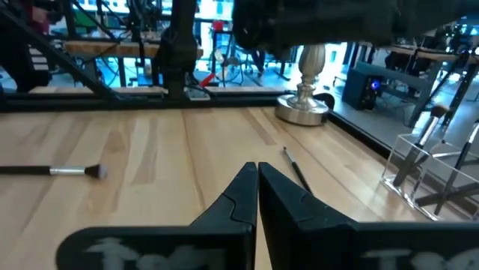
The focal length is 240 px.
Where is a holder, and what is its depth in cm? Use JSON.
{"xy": [431, 169], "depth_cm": 31.1}
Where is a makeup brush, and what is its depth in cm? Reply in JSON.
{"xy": [95, 171], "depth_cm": 33.2}
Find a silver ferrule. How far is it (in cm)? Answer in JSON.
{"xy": [65, 171], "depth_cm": 33.3}
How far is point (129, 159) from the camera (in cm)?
38.3
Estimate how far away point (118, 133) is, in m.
0.457
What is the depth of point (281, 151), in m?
0.447
